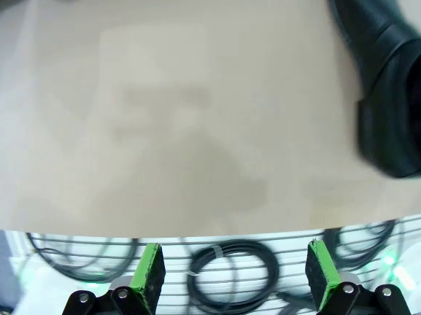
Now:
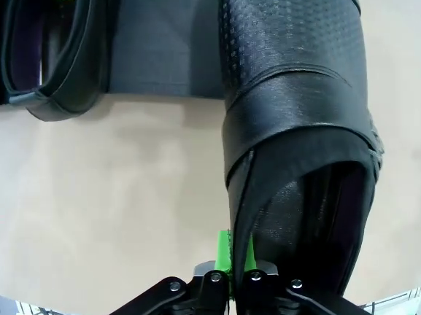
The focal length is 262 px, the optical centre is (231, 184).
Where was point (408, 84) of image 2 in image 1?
out of view
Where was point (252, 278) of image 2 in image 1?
on the gripper
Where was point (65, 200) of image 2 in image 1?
[46, 91]
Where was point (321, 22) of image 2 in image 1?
out of view
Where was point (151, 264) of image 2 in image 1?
[142, 154]
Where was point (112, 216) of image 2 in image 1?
[97, 98]
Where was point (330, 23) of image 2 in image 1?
out of view
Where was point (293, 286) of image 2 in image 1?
on the gripper
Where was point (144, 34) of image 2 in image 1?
out of view
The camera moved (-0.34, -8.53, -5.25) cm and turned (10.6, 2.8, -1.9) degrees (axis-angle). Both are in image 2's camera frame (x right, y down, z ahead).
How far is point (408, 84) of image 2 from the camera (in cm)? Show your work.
Match in image 1: out of view, so can't triangulate
Depth ≈ 33.1 cm
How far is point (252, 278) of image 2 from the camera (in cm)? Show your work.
Match in image 1: it moves with the camera, so can't triangulate
Depth ≈ 10.9 cm
